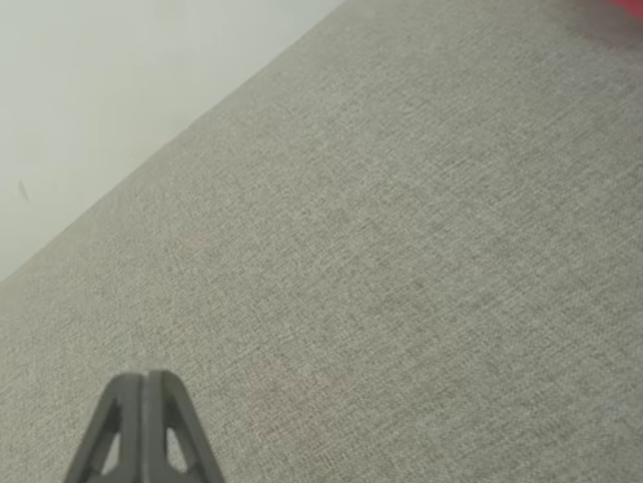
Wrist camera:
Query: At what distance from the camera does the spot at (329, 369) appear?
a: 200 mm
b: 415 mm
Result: a: 200 mm
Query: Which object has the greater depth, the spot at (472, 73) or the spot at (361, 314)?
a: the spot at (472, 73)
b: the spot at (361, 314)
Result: a: the spot at (472, 73)
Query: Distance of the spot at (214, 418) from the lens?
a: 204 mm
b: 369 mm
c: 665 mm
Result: a: 204 mm
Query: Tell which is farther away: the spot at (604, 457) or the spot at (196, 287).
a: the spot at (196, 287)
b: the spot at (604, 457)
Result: a: the spot at (196, 287)
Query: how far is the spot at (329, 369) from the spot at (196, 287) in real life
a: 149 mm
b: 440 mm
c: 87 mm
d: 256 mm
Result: c: 87 mm
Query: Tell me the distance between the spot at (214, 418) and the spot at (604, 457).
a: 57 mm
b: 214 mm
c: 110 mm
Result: c: 110 mm
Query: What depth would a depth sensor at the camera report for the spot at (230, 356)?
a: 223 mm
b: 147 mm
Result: a: 223 mm
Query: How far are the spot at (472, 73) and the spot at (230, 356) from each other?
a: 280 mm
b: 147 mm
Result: b: 147 mm
